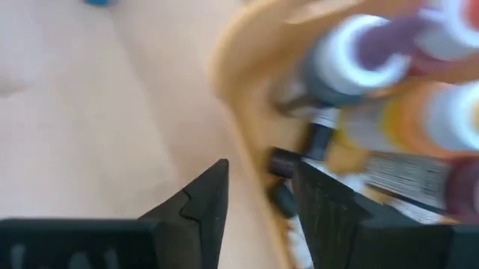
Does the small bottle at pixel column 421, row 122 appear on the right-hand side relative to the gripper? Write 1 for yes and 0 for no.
1

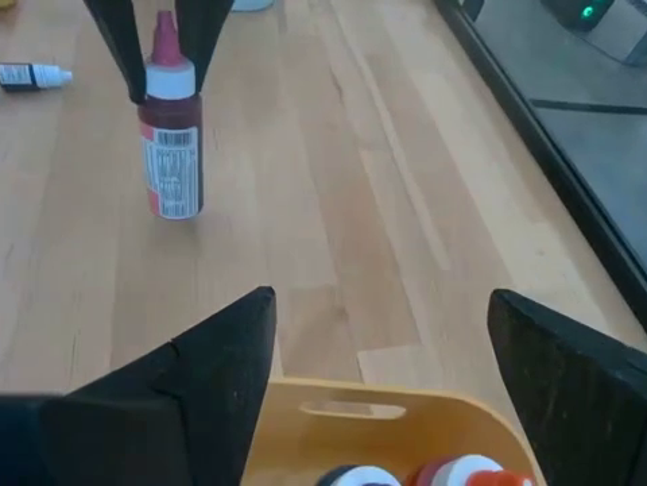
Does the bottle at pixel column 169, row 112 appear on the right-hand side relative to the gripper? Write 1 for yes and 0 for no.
0

